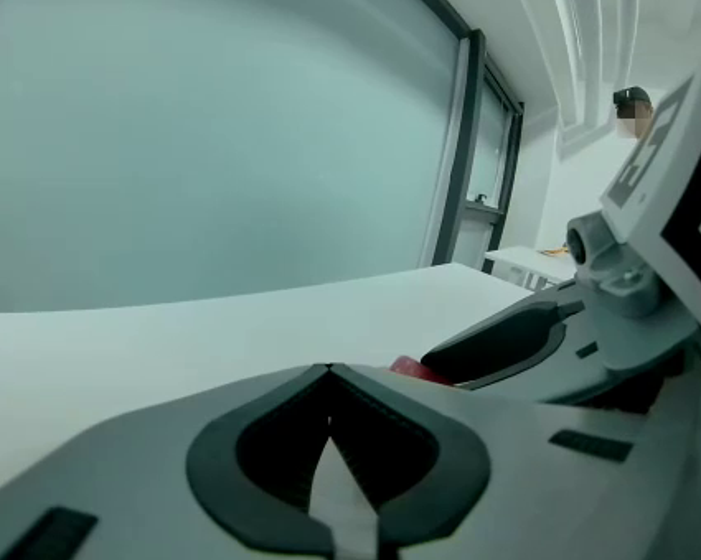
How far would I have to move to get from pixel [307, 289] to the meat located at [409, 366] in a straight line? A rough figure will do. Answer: Around 200 mm.
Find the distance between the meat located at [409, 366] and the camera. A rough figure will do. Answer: Approximately 154 mm.
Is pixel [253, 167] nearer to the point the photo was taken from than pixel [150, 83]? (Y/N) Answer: N
